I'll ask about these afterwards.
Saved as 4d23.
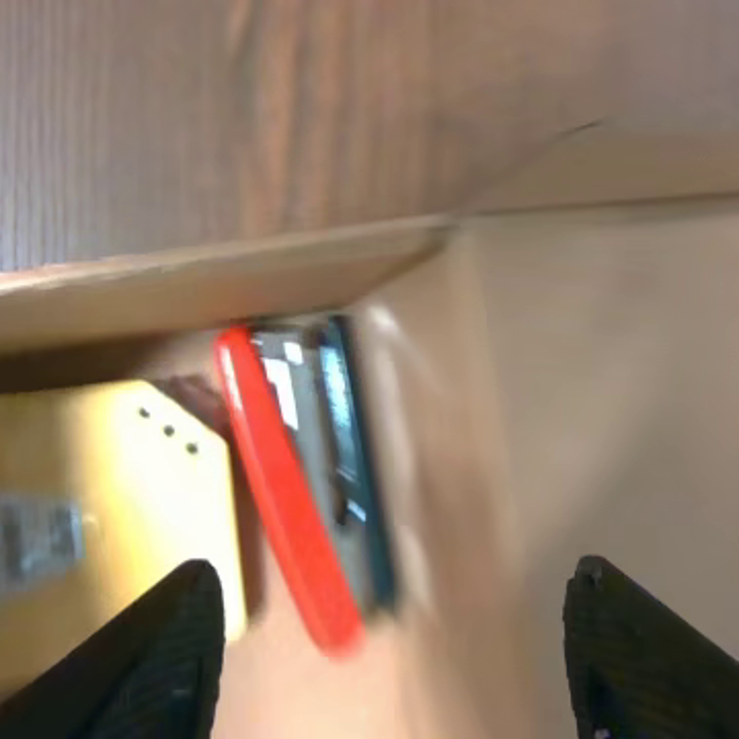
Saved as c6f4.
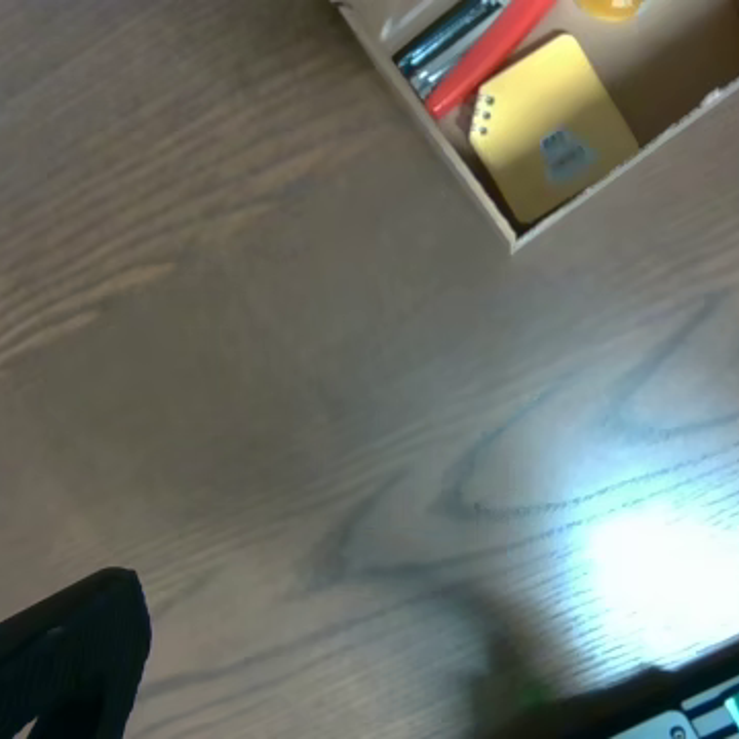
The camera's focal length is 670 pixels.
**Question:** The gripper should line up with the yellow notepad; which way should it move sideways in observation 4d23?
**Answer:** left

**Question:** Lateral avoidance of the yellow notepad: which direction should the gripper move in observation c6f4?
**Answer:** left

